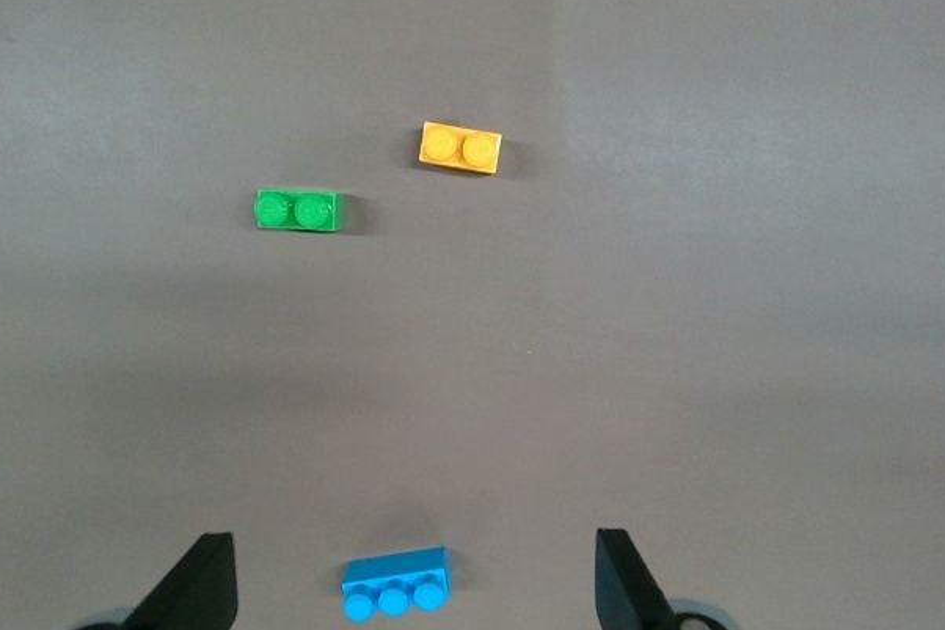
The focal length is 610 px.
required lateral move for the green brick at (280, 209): Left
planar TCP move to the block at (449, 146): Right 4 mm; up 163 mm
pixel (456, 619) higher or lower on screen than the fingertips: Lower
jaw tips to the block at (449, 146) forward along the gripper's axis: 325 mm
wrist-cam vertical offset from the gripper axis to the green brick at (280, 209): Up 115 mm
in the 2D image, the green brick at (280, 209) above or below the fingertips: Above
